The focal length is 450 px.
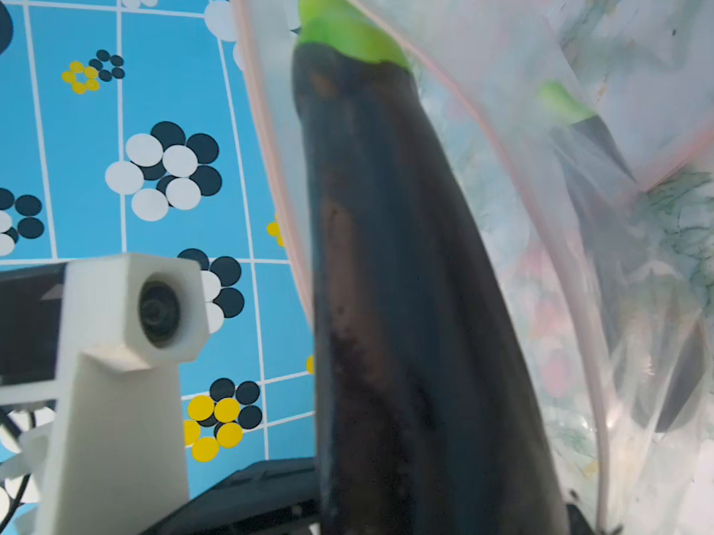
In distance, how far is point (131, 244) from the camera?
0.55 m

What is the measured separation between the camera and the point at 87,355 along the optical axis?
0.13 meters

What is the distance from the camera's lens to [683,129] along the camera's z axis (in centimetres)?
20.6

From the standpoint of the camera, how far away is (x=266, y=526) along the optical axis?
0.12 meters

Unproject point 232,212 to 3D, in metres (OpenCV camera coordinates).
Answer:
(-0.145, -0.062, 0.585)

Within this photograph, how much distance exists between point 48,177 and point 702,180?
0.59 metres

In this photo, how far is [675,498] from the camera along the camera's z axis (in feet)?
0.72

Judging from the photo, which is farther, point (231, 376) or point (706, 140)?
point (231, 376)

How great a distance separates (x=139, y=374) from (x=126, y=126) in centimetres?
48.4

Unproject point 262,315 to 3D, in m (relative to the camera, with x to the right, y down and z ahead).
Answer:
(-0.112, 0.057, 0.593)

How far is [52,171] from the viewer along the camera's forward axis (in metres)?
0.53

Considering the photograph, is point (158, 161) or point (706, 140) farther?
point (158, 161)

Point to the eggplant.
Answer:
[398, 303]

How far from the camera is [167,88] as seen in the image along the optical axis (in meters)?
0.57

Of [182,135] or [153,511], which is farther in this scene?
[182,135]

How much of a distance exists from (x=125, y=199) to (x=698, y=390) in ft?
1.86

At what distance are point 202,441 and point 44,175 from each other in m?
0.32

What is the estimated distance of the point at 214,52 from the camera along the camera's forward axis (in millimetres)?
583
